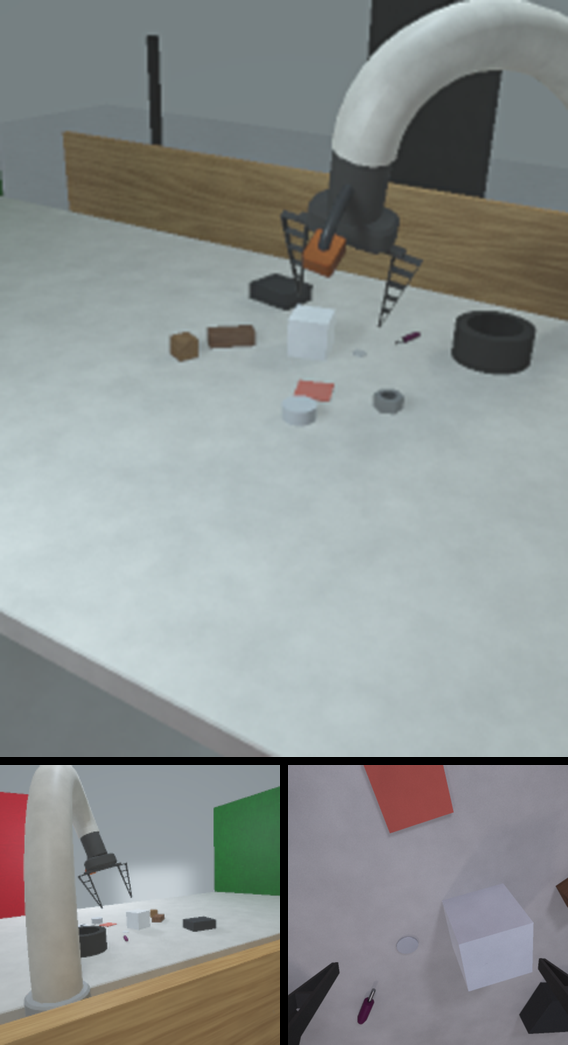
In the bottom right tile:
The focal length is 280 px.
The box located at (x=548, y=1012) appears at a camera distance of 0.312 m.
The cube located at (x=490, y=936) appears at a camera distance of 0.188 m.
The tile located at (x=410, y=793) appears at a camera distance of 0.176 m.
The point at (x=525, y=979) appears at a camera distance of 0.315 m.
